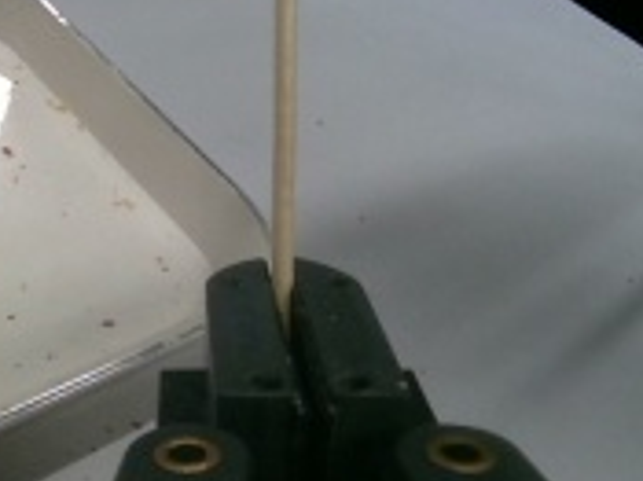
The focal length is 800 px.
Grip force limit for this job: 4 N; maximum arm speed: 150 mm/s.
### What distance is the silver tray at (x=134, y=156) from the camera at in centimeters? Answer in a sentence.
Along the camera's viewing axis, the silver tray at (x=134, y=156) is 21.0 centimetres out.

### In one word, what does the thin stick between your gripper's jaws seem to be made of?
Wood

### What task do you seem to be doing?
I seem to be holding a thin stick upright next to a tray with small bits scattered in it.

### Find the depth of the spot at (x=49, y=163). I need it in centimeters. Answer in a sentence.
The spot at (x=49, y=163) lies at roughly 20.1 centimetres from the camera.

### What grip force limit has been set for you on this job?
4 N

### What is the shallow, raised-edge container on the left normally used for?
Holding or carrying things

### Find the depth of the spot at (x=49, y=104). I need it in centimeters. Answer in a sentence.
Along the camera's viewing axis, the spot at (x=49, y=104) is 21.9 centimetres out.

